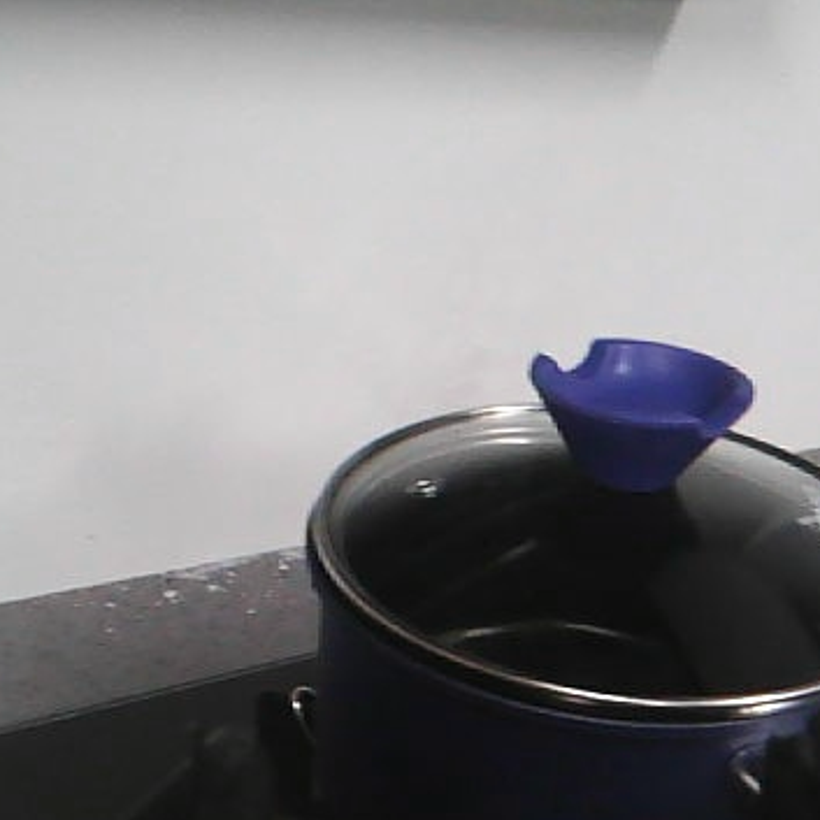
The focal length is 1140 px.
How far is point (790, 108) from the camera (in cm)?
64.7
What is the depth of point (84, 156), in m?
0.463
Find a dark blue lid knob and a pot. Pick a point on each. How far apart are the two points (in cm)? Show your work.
Dark blue lid knob: at (663, 393), depth ≈ 31.7 cm
Pot: at (663, 602), depth ≈ 29.6 cm
Difference across the image ≈ 5.6 cm
Depth difference = 31.7 - 29.6 = 2.1 cm
Total distance = √(difference across the image² + depth difference²) = √(5.6² + 2.1²) = 6.0 cm
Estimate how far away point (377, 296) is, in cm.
55.9
